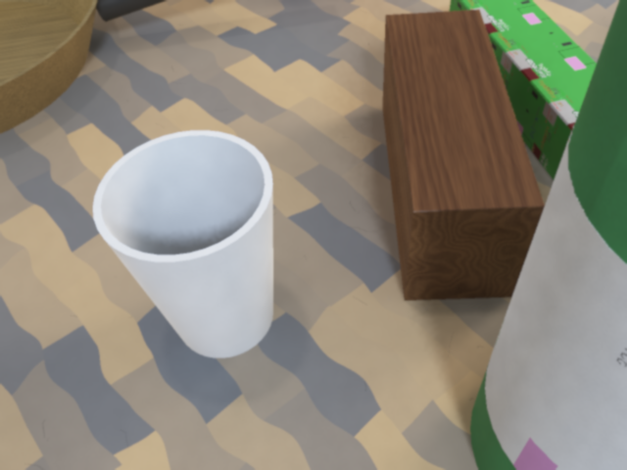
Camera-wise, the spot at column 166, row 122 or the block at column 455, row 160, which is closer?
The block at column 455, row 160
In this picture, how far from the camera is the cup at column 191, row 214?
About 27cm
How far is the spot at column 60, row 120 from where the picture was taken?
About 40cm
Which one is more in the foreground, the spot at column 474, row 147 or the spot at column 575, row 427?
The spot at column 575, row 427
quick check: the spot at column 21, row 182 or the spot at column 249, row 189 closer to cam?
The spot at column 249, row 189
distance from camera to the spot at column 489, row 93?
About 29cm
